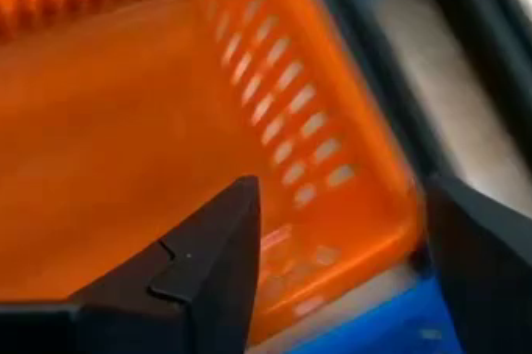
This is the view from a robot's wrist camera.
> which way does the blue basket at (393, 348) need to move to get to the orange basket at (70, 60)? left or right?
left
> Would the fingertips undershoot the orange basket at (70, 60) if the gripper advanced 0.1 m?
nope
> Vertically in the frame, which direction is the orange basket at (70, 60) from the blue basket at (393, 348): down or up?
up
